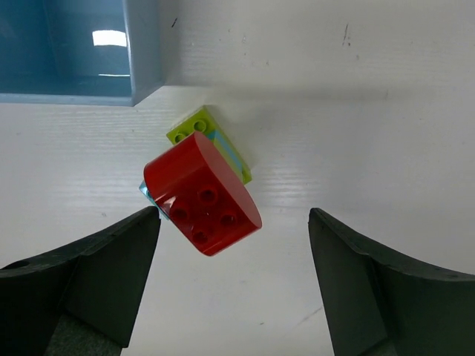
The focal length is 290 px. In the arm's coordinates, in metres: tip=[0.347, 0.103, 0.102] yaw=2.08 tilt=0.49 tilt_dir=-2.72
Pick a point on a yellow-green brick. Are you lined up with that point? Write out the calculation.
Yellow-green brick: at (202, 122)
Going straight down, the gripper lands at: (232, 213)
Offset right in the image ≈ -0.020 m
Offset up in the image ≈ 0.033 m
Image right, in the arm's axes = (cos(yaw), sin(yaw)) = (cos(2.08), sin(2.08)) = (-0.487, 0.873)
Image up, in the arm's axes = (-sin(yaw), cos(yaw)) = (-0.873, -0.487)
Move = offset right × image right + offset up × image up = -0.020 × (-0.487, 0.873) + 0.033 × (-0.873, -0.487) = (-0.019, -0.034) m
New position = tip + move = (0.347, 0.103) + (-0.019, -0.034) = (0.328, 0.069) m
Length of the move = √((-0.019)² + (-0.034)²) = 0.039 m
Lined up (within 0.02 m)? 0.039 ≥ 0.02, so no
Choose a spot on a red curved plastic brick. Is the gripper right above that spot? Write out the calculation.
Red curved plastic brick: at (191, 183)
Going straight down, the gripper lands at: (232, 213)
Offset right in the image ≈ -0.018 m
Offset up in the image ≈ 0.023 m
Image right, in the arm's axes = (cos(yaw), sin(yaw)) = (cos(2.08), sin(2.08)) = (-0.487, 0.873)
Image up, in the arm's axes = (-sin(yaw), cos(yaw)) = (-0.873, -0.487)
Move = offset right × image right + offset up × image up = -0.018 × (-0.487, 0.873) + 0.023 × (-0.873, -0.487) = (-0.011, -0.027) m
New position = tip + move = (0.347, 0.103) + (-0.011, -0.027) = (0.336, 0.076) m
Length of the move = √((-0.011)² + (-0.027)²) = 0.029 m
Lined up (within 0.02 m)? 0.029 ≥ 0.02, so no
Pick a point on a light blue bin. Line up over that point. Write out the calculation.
Light blue bin: at (90, 52)
Going straight down, the gripper lands at: (232, 213)
Offset right in the image ≈ -0.093 m
Offset up in the image ≈ 0.078 m
Image right, in the arm's axes = (cos(yaw), sin(yaw)) = (cos(2.08), sin(2.08)) = (-0.487, 0.873)
Image up, in the arm's axes = (-sin(yaw), cos(yaw)) = (-0.873, -0.487)
Move = offset right × image right + offset up × image up = -0.093 × (-0.487, 0.873) + 0.078 × (-0.873, -0.487) = (-0.023, -0.119) m
New position = tip + move = (0.347, 0.103) + (-0.023, -0.119) = (0.324, -0.016) m
Length of the move = √((-0.023)² + (-0.119)²) = 0.121 m
Lined up before moving (within 0.02 m)? 0.121 ≥ 0.02, so no
